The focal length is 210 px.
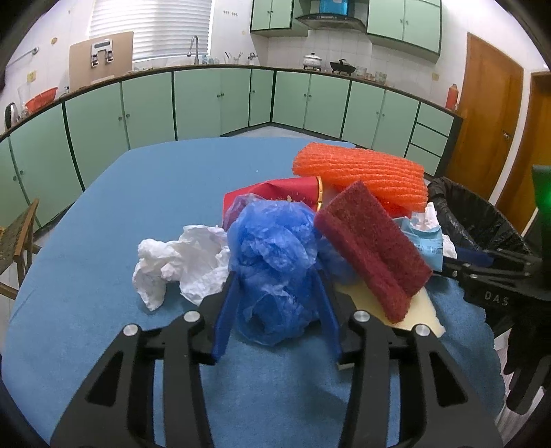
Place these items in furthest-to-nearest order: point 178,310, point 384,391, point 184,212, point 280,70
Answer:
1. point 280,70
2. point 184,212
3. point 178,310
4. point 384,391

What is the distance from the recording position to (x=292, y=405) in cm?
9.5

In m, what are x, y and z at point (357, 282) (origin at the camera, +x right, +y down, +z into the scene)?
(0.051, 0.036, 0.125)

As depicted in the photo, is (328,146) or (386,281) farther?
(328,146)

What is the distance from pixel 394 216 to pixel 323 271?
0.099m

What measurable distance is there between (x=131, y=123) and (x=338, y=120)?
1.979 metres

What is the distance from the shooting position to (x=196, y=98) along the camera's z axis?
147.3 centimetres

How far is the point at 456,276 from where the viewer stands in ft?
0.426

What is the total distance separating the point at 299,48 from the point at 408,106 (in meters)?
1.742

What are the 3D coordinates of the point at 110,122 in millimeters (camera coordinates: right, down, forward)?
(-1133, -705, 969)

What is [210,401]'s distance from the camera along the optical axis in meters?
0.092

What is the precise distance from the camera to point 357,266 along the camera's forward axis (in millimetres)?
106

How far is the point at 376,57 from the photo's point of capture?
5.653 feet

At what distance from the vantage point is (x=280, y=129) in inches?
94.63

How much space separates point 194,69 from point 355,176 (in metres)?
1.824

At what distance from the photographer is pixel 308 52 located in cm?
212.5

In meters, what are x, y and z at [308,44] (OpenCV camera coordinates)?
(0.414, -2.452, 2.058)

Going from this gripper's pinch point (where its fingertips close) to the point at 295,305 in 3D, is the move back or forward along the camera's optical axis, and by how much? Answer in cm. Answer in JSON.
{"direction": "back", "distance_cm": 2.4}

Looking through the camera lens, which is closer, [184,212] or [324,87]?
[184,212]

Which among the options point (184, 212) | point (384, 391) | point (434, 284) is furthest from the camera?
point (184, 212)

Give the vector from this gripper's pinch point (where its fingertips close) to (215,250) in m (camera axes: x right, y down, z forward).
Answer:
(-0.043, -0.018, 0.012)

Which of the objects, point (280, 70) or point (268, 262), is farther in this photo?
point (280, 70)

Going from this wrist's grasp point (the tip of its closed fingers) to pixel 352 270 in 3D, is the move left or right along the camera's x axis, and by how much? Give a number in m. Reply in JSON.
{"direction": "right", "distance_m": 0.044}

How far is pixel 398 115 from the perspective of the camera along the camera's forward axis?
1617 millimetres

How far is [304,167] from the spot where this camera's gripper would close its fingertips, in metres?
0.113

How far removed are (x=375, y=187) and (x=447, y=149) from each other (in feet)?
7.101

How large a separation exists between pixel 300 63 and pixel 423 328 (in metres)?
3.197
